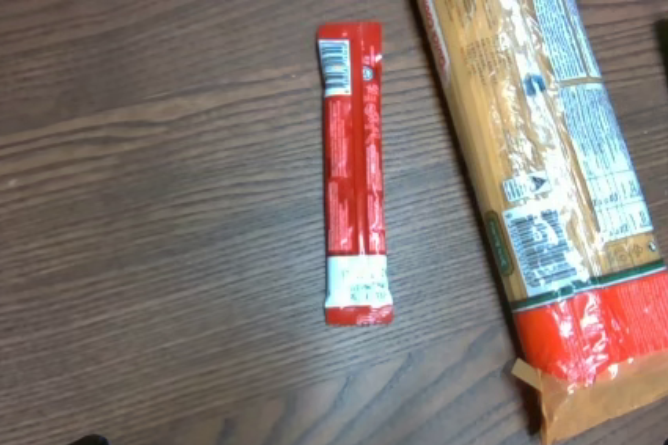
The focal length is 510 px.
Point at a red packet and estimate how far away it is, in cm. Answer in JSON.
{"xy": [360, 301], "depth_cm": 25.0}
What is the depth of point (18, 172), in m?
0.239
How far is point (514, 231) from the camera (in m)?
0.250
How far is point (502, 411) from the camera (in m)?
0.262
